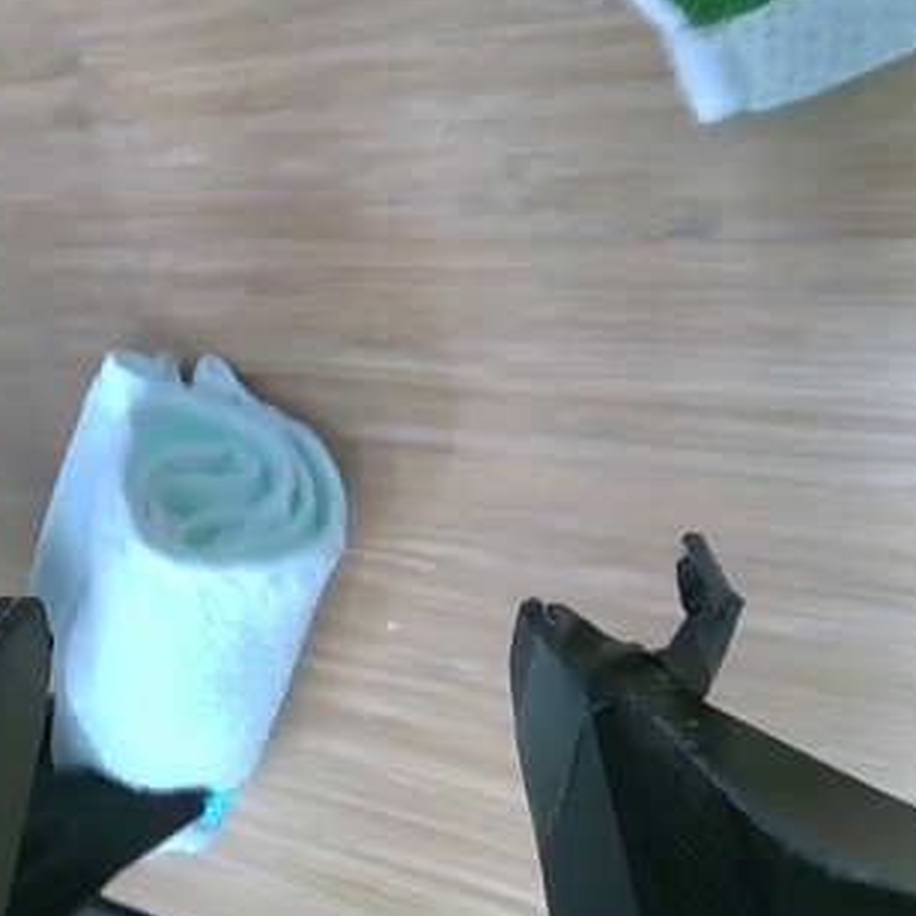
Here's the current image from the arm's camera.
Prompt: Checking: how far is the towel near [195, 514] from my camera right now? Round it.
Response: Roughly 26 cm.

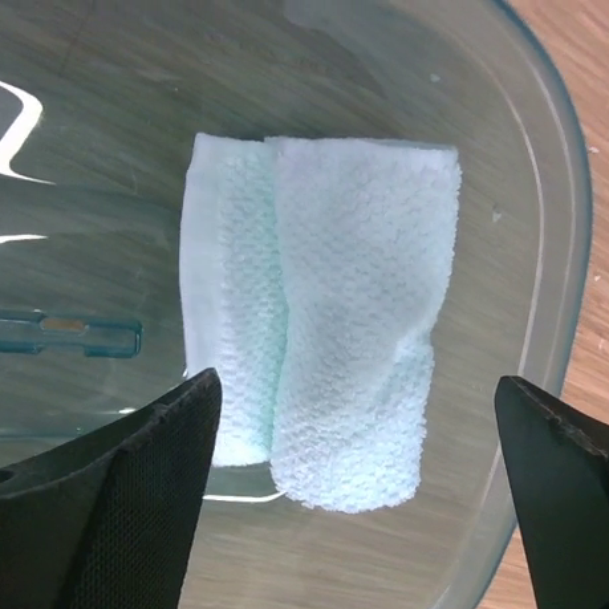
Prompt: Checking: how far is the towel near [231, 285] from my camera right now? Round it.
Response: Roughly 17 cm.

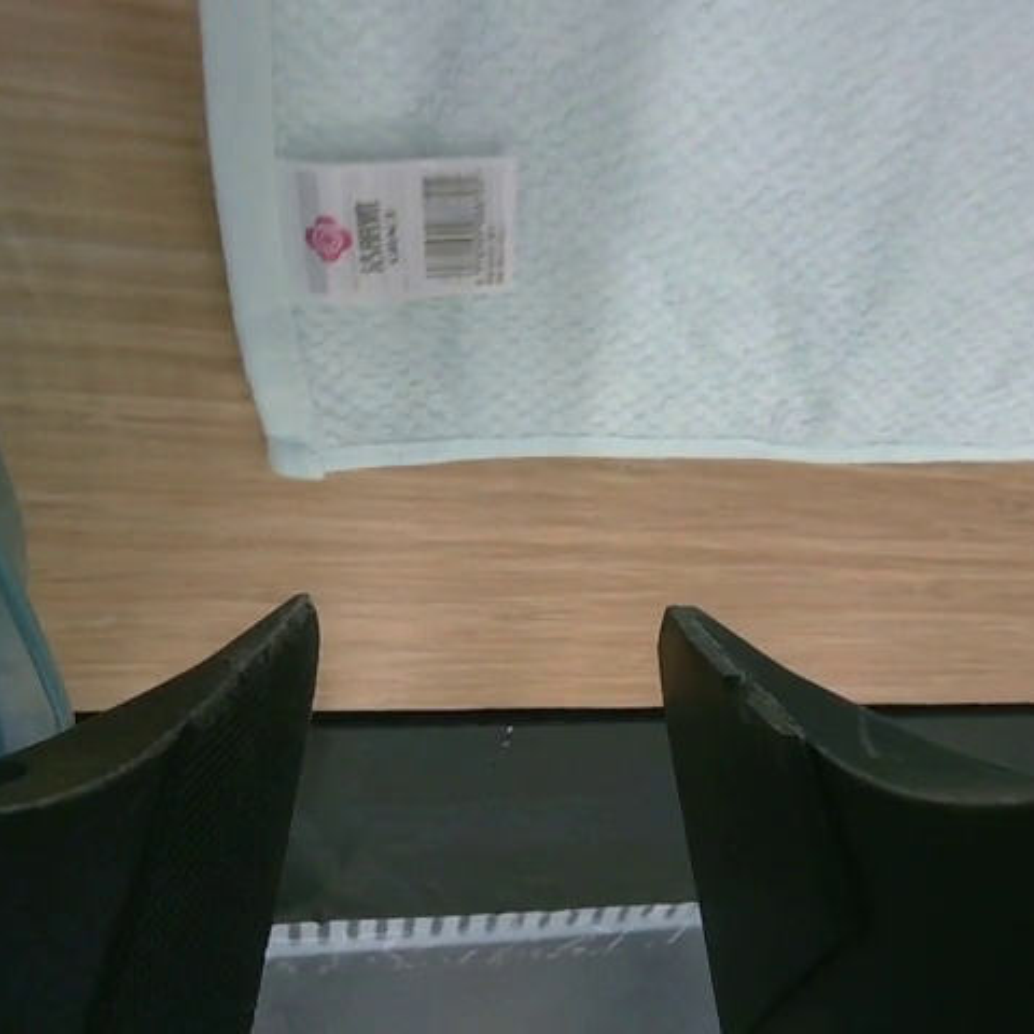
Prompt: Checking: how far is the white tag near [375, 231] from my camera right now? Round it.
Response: Roughly 18 cm.

